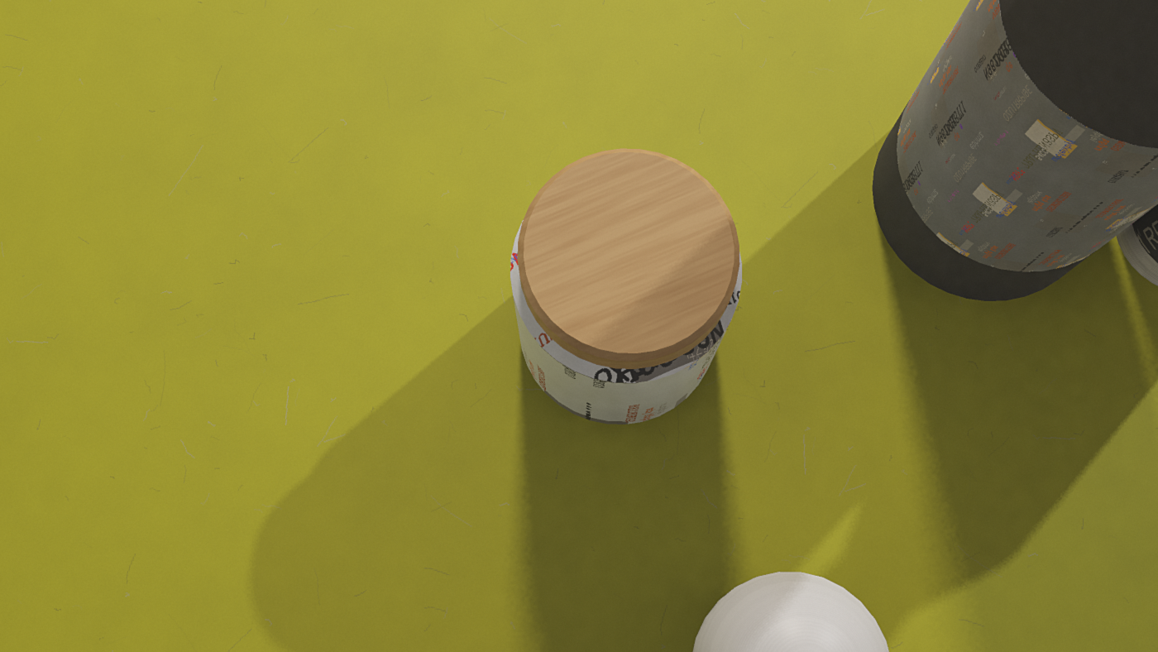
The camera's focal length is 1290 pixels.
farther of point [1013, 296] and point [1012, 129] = point [1013, 296]
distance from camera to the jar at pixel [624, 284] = 393 mm
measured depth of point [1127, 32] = 307 mm
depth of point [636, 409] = 452 mm
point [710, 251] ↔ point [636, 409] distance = 79 mm
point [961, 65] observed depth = 393 mm
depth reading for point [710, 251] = 396 mm
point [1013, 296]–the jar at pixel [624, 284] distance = 183 mm
